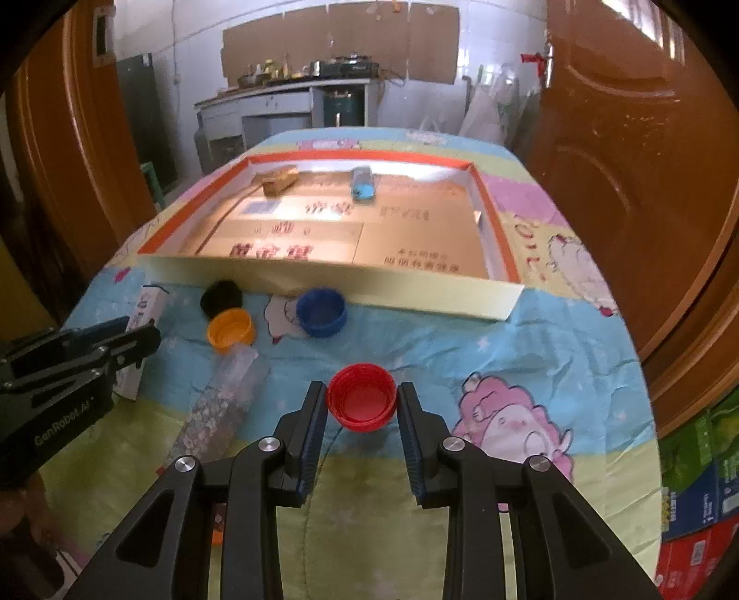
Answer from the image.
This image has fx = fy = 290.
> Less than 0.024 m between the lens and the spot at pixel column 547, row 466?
no
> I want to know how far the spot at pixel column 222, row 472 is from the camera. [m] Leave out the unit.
0.066
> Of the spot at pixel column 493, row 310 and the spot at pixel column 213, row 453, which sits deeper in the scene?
spot at pixel column 493, row 310
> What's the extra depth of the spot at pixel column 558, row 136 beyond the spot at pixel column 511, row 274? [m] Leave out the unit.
0.426
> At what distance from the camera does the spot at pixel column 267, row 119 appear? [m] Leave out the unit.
1.618
